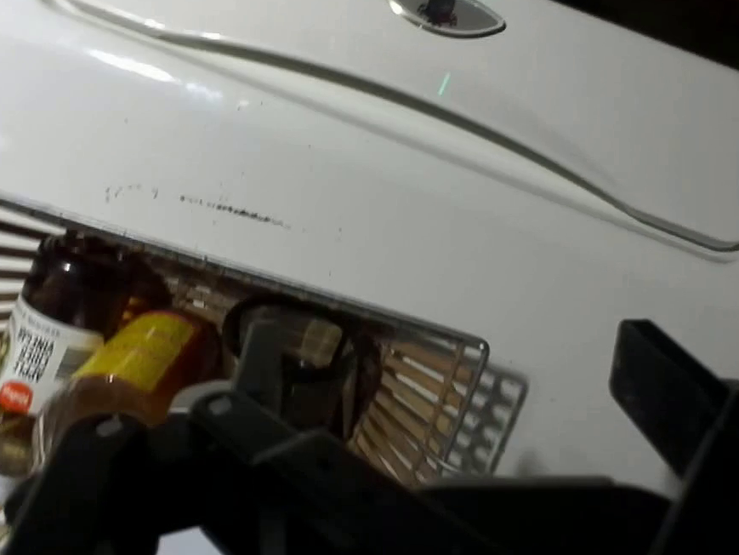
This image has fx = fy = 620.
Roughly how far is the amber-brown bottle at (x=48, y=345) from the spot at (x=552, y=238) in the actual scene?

roughly 0.336 m

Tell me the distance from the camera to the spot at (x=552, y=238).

roughly 0.432 m

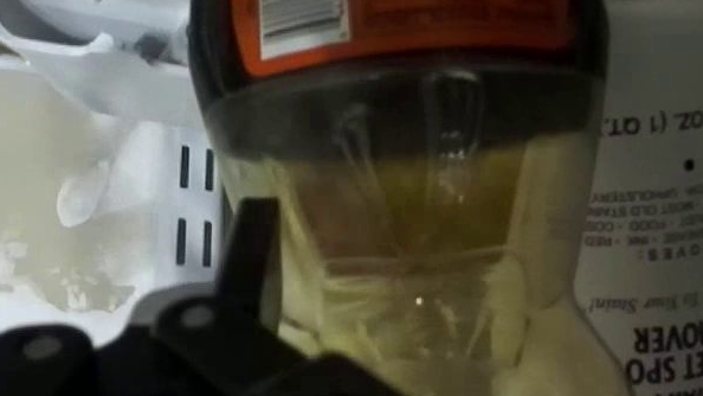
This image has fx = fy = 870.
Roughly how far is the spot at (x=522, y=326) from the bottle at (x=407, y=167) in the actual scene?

roughly 0.042 m

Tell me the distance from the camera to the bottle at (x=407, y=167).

roughly 0.179 m

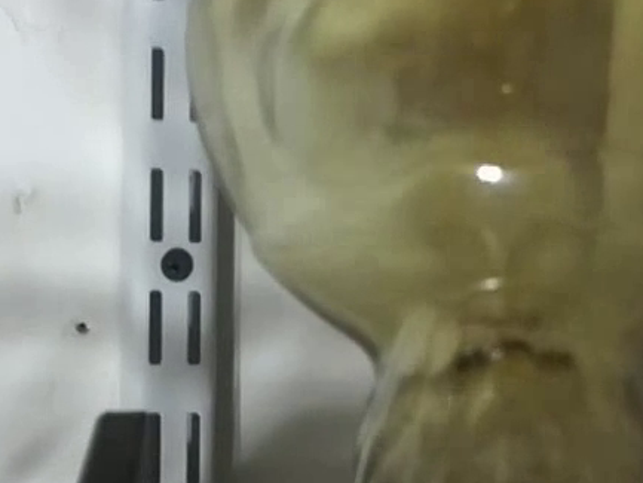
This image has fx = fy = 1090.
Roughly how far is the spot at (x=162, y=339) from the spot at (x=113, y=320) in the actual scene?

roughly 0.016 m

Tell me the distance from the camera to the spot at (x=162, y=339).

roughly 0.286 m

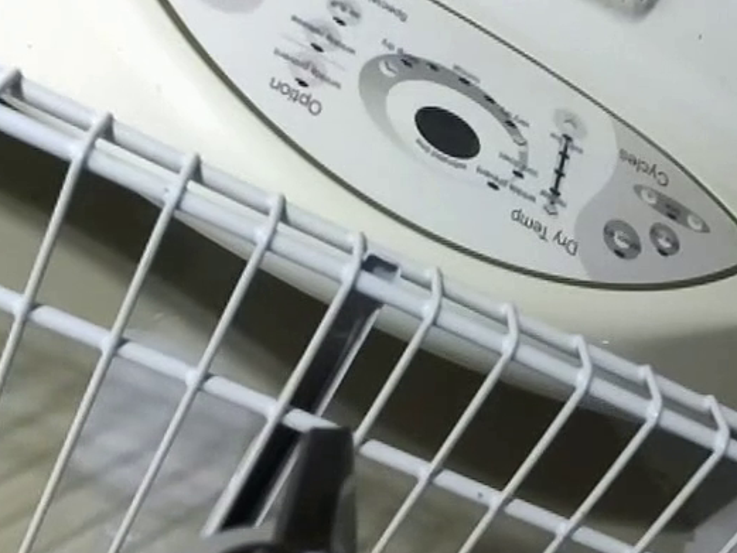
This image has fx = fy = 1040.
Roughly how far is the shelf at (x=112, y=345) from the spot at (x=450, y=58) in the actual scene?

roughly 0.269 m

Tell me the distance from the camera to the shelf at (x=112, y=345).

roughly 0.297 m

